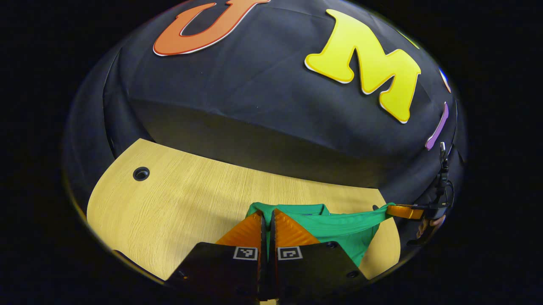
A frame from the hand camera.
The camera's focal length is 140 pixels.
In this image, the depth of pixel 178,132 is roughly 30.1 centimeters.
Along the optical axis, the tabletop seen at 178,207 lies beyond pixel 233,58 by 3.8 centimeters.
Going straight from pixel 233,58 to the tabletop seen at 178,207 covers 38.7 centimeters.
